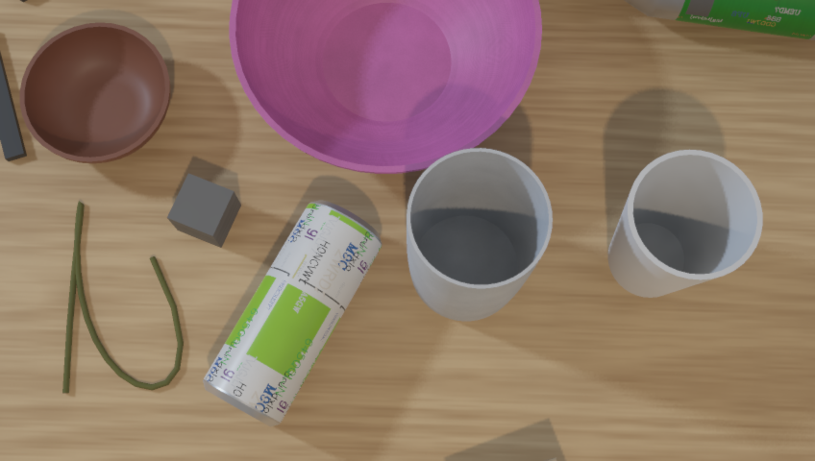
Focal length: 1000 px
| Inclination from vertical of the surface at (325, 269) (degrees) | 73 |
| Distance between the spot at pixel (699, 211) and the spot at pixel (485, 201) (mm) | 130 |
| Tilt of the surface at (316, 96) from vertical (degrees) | 55 |
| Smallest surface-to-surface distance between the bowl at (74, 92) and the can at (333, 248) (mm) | 110 |
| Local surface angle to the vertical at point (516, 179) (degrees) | 0 |
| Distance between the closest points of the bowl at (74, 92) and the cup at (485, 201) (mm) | 177 |
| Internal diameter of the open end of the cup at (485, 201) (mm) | 74 |
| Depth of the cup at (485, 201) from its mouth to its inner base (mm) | 119 |
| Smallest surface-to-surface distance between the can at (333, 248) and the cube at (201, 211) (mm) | 41 |
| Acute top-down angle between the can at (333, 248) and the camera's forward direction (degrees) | 27 |
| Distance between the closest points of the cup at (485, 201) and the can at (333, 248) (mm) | 17 |
